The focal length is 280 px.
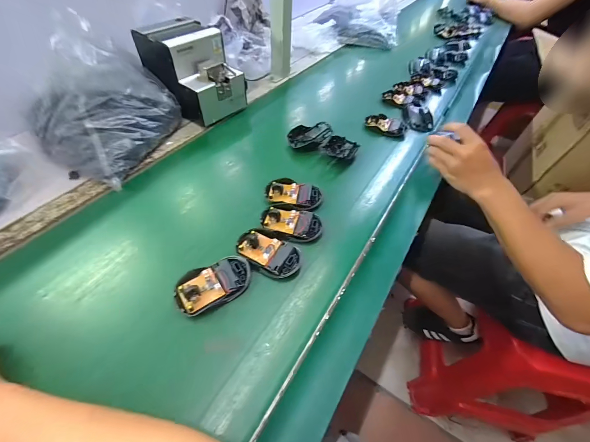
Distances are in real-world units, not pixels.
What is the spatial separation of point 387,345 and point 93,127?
44.26 inches

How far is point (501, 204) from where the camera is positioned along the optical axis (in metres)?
0.437

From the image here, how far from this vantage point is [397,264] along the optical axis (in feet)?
1.270

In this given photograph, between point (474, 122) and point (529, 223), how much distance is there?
209.3 centimetres

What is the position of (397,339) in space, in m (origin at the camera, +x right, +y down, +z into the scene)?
(0.399, 0.462, 1.070)

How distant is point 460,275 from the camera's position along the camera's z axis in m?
0.660

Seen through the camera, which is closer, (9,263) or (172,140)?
(9,263)

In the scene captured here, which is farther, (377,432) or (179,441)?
(377,432)

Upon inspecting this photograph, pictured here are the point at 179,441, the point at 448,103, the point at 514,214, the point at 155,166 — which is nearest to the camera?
the point at 179,441

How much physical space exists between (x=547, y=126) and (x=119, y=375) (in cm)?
133.0

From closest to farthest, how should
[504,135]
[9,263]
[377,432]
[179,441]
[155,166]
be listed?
[179,441], [9,263], [155,166], [377,432], [504,135]

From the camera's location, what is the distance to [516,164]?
1.032 meters

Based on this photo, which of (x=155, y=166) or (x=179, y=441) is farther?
(x=155, y=166)

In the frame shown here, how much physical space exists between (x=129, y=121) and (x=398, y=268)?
50.7cm

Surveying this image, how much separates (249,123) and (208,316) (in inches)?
18.06

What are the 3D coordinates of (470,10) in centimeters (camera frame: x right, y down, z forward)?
(84.3, -101.2, 132.1)

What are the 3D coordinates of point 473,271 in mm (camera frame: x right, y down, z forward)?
(413, 117, 637)

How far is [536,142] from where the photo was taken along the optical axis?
3.170ft

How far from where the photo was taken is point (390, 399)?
3.216 ft

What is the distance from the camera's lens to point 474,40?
1.054m

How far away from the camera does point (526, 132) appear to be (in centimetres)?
107.4

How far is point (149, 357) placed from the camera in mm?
308

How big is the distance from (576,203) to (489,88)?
185.4 cm
